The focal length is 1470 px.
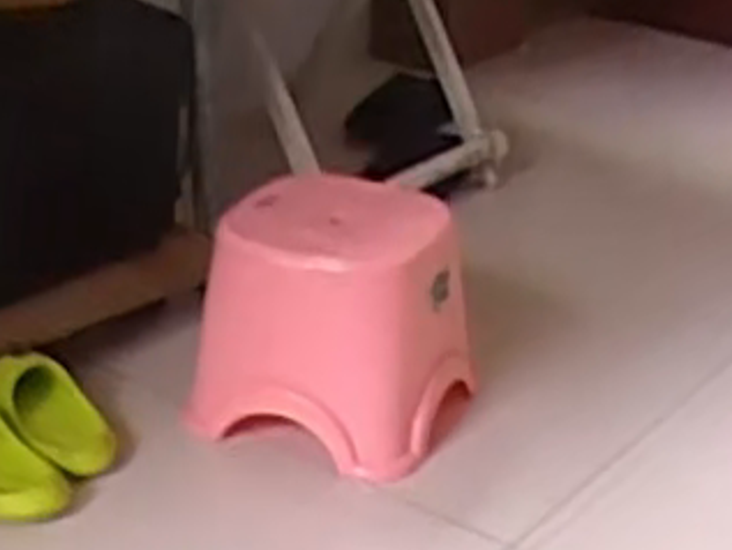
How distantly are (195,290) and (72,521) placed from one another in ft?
1.202

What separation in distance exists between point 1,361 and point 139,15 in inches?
16.21

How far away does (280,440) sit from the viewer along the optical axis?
59.84 inches

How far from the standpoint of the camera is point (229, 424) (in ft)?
5.092

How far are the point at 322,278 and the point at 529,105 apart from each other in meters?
0.976

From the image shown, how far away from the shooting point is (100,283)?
162.6 centimetres

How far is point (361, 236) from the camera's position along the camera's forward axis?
1.485m

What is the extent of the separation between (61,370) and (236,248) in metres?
0.237

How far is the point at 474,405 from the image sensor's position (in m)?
1.640

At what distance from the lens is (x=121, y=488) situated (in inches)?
58.03

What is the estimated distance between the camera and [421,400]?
5.235 feet

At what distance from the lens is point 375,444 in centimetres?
156.1

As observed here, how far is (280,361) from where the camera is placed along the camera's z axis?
4.879ft

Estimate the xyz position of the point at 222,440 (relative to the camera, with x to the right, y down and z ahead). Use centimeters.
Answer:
(-15.1, 17.6, 156.2)

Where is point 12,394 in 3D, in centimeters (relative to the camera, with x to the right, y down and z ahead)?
(-35.3, 12.0, 149.4)

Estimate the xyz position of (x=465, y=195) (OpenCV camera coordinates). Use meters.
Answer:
(0.145, -0.115, 2.137)
